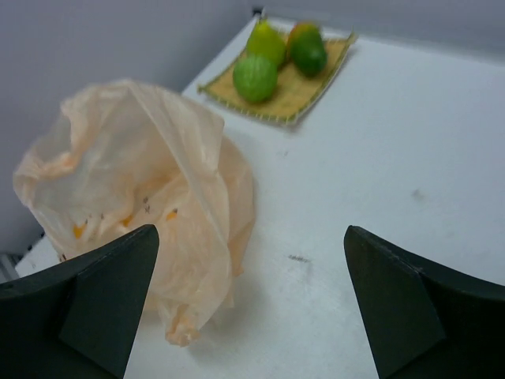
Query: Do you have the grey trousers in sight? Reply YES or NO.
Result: NO
